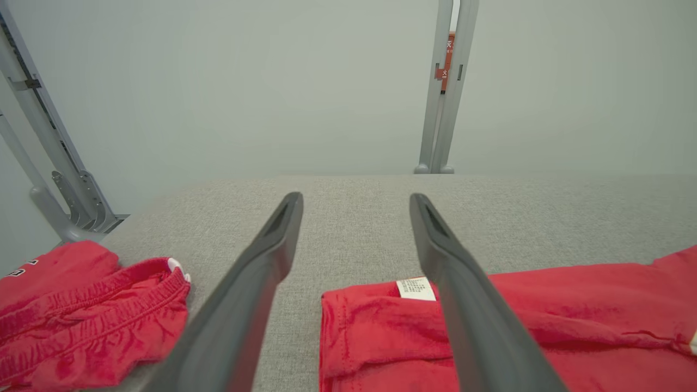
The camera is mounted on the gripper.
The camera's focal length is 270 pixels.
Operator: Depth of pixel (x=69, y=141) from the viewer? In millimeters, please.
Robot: About 709 millimeters.
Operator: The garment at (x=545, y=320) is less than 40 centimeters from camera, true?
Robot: Yes.
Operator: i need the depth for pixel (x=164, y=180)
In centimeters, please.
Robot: About 77.7 centimeters.
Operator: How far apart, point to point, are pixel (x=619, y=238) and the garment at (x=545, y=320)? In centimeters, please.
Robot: About 20.3 centimeters.
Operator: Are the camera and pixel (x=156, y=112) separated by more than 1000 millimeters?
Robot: No.
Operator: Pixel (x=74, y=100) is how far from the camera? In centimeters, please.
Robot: About 65.2 centimeters.
